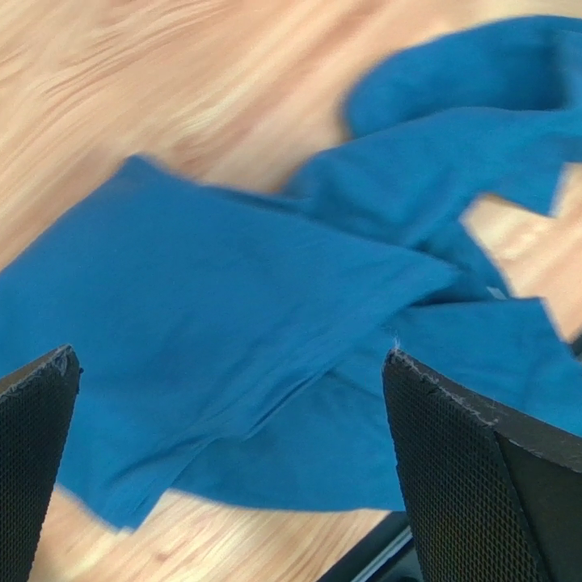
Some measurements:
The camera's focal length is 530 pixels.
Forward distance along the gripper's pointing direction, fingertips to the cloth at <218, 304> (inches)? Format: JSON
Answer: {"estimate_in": 5}
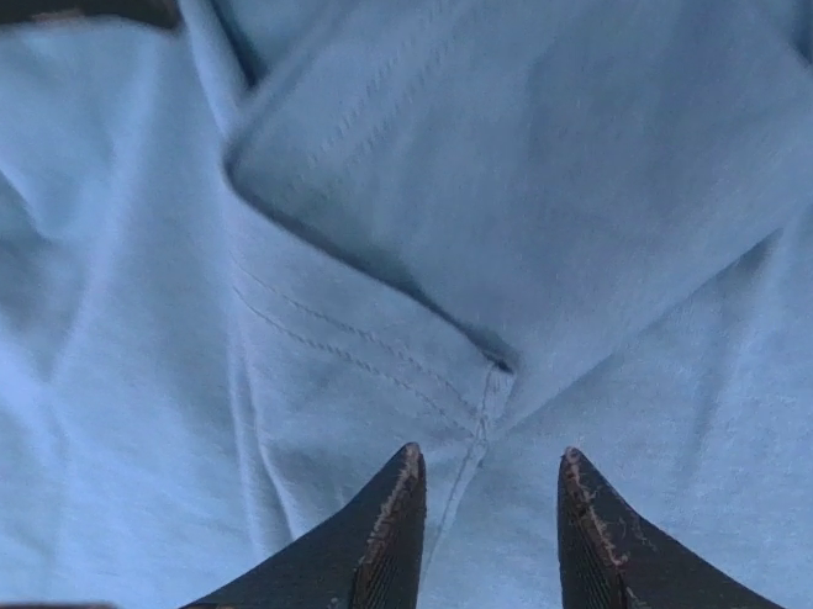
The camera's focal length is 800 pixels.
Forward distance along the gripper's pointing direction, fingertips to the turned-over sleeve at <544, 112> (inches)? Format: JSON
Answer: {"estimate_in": 3}
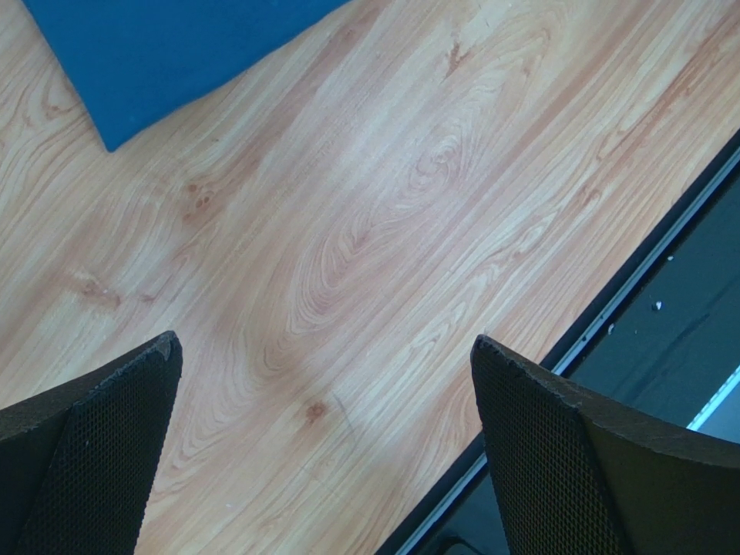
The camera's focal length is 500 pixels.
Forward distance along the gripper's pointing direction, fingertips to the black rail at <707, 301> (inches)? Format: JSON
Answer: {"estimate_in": 7}
